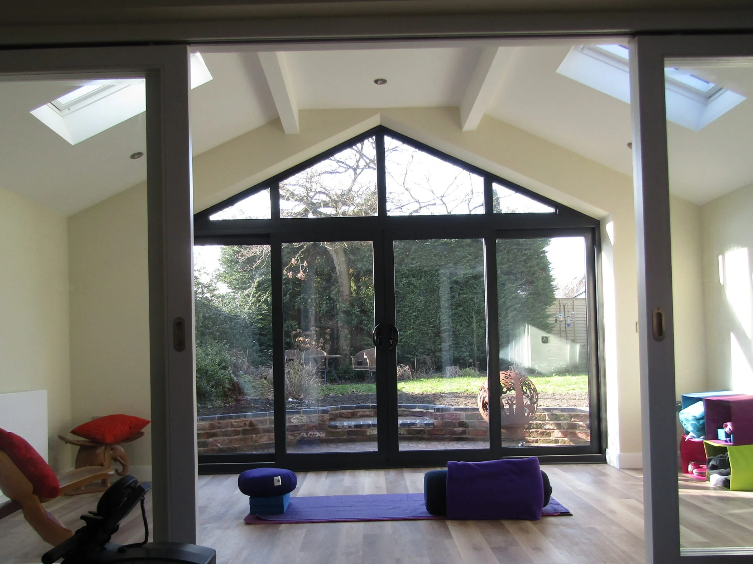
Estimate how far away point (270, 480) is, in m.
3.492
